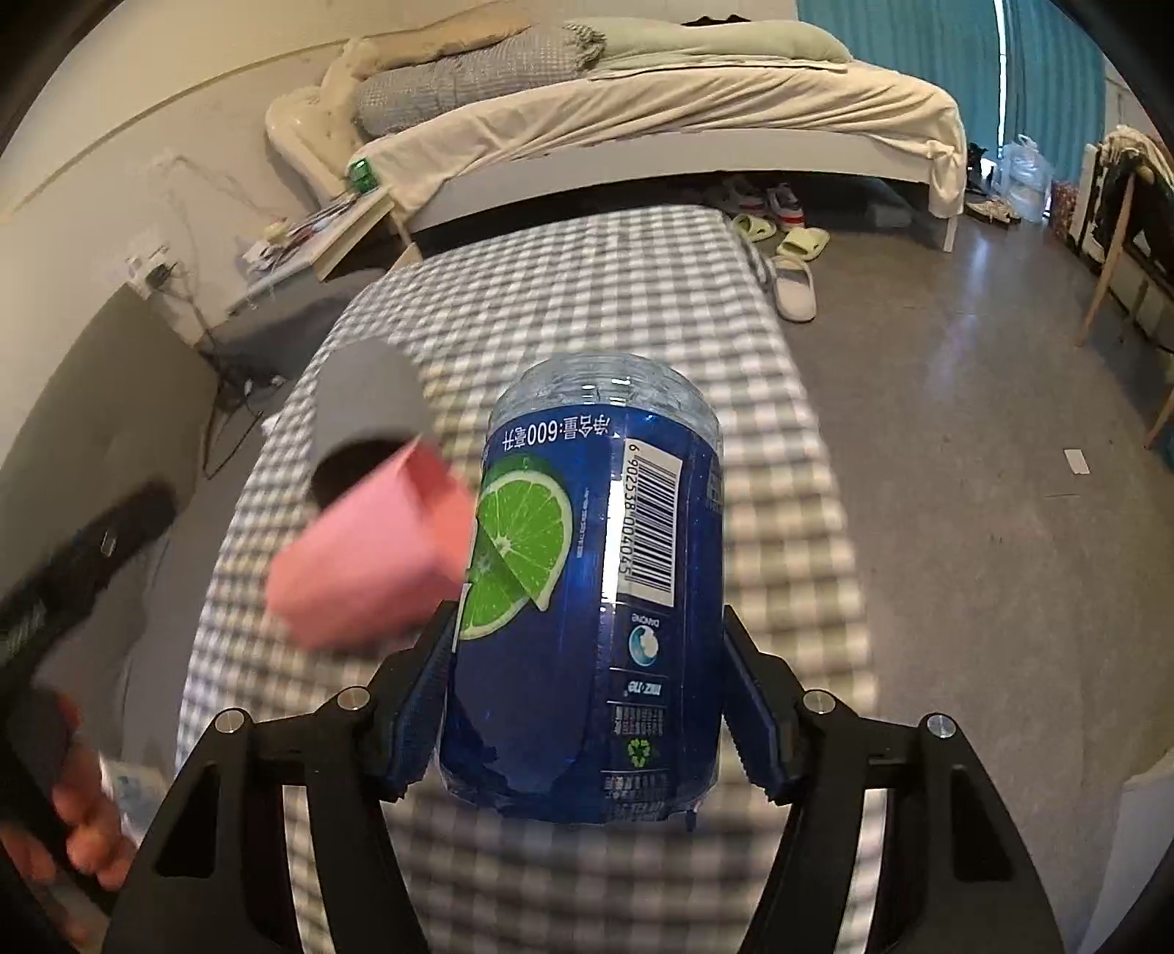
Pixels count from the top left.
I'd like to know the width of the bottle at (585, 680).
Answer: I'd put it at 5.8 centimeters.
